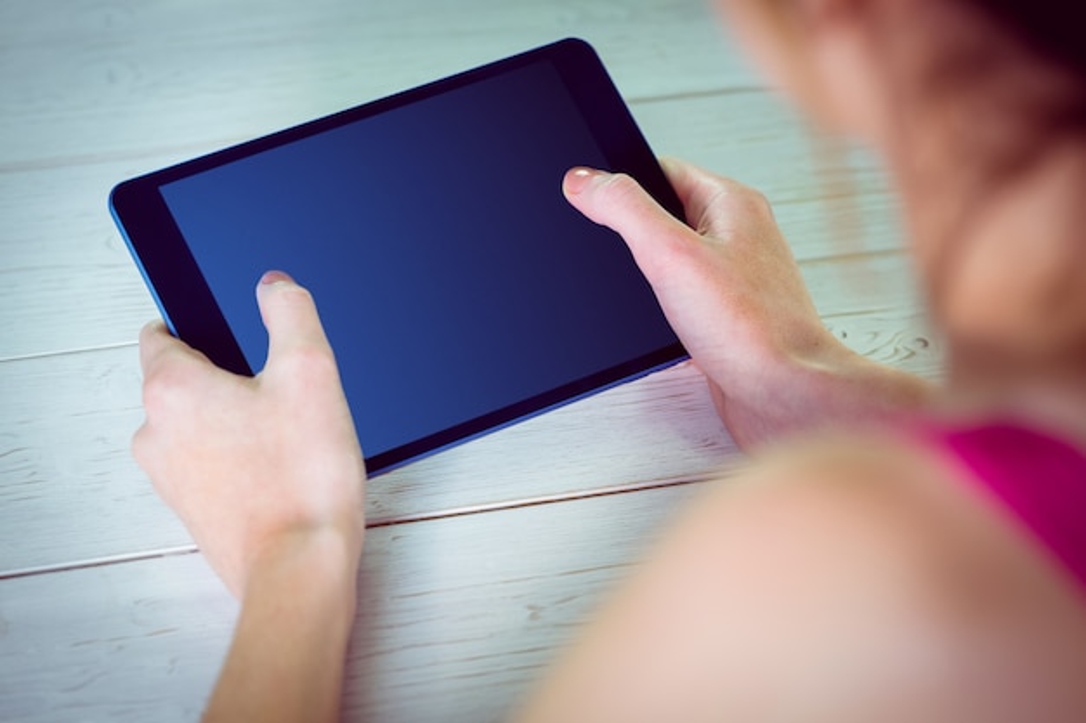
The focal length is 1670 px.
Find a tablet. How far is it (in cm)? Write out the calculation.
Position in the image: (422, 248)
Edge pixels: (130, 248), (677, 212)
Size in the image = √((677 − 130)² + (248 − 212)²) = 548 px
True size ≈ 20.0 cm
Depth = focal length × true size ÷ size in the image = 1670 × 20.0 ÷ 548 = 60.9 cm
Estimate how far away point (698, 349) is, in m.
0.619
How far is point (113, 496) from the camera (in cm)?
61.1
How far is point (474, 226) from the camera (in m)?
0.614
